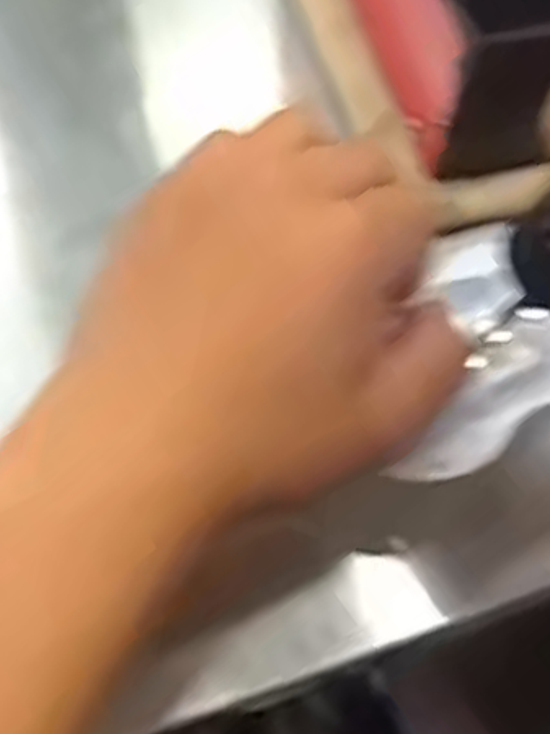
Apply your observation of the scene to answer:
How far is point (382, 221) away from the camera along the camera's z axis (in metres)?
0.28

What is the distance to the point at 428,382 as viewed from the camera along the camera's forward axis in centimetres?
30.5

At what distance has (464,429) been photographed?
0.32 meters

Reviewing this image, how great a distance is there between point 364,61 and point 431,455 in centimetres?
18.1

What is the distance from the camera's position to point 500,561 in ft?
1.45

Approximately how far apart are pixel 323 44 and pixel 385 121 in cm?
5.6

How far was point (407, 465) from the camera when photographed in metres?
0.32

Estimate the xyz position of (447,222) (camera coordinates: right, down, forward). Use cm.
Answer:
(6.4, -5.4, 40.1)

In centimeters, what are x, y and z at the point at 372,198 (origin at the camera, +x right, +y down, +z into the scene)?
(2.6, -4.4, 28.3)

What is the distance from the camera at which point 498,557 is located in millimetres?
441

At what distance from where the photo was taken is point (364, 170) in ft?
1.03

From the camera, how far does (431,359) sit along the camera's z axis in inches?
12.18

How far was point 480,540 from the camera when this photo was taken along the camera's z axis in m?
0.44

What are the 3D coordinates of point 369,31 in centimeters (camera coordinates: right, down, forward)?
(3.8, -13.5, 42.7)
